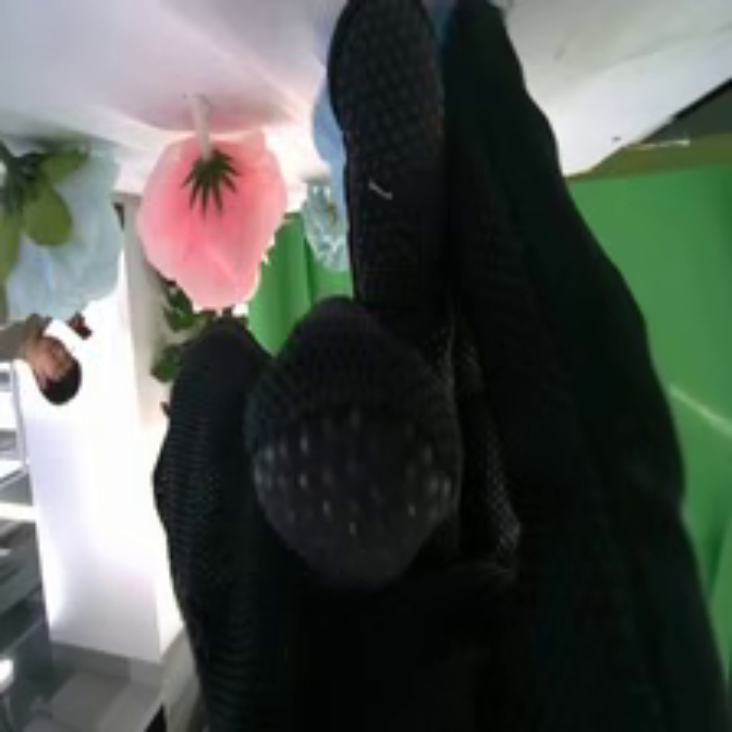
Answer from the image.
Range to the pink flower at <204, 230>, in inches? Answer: 4.8 in
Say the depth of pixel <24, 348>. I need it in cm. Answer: 202.8 cm
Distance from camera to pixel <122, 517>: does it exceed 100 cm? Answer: Yep
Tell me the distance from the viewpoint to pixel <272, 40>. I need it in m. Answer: 0.096 m
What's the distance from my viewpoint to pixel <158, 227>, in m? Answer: 0.122 m
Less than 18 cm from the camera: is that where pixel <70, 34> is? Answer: Yep
